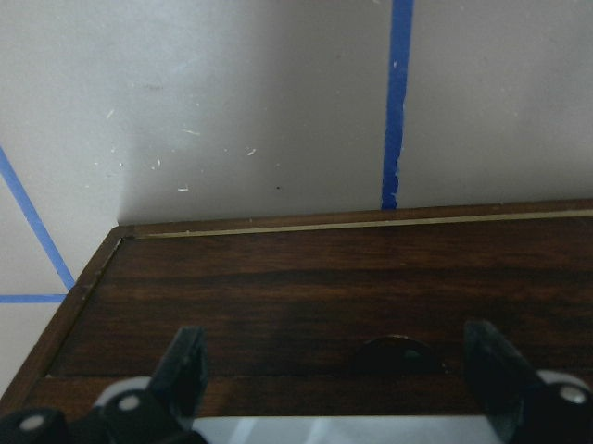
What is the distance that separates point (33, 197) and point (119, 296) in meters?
0.105

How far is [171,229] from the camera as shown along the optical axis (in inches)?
11.29

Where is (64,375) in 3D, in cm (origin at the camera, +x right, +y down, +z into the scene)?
(-11.2, 7.3, 20.2)

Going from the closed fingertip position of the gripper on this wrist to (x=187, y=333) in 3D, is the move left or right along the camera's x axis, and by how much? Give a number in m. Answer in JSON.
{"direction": "left", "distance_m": 0.048}

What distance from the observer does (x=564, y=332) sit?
19.7cm

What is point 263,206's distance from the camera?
0.281 meters

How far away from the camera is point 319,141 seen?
0.250 metres

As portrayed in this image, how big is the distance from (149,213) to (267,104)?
114mm

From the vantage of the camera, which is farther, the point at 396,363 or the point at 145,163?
the point at 145,163

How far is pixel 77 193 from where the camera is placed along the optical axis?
0.927 feet

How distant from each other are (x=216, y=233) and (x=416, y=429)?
17.2cm

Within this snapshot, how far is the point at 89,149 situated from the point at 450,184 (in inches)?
8.64

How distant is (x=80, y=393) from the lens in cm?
18.7

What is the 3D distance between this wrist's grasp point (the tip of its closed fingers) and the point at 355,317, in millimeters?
55

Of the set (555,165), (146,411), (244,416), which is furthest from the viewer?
(555,165)

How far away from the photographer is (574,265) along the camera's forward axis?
0.741ft

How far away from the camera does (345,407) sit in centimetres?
16.1

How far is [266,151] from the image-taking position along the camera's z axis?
256mm

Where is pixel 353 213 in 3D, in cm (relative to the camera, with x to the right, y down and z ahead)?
(3.2, -0.5, 27.7)

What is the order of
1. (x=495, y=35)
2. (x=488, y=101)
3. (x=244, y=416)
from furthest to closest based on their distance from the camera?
(x=488, y=101) > (x=495, y=35) > (x=244, y=416)

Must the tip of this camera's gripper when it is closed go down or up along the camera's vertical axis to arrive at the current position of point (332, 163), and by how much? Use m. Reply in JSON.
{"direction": "up", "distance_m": 0.073}

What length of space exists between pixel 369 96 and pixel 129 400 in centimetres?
18.8

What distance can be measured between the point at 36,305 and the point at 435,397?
33.1 centimetres

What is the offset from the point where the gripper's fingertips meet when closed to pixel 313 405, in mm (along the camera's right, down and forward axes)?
(-8, 31, 4)

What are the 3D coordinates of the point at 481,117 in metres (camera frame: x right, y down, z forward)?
(0.097, -0.056, 0.236)

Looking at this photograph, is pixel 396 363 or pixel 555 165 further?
pixel 555 165

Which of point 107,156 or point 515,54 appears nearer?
point 515,54
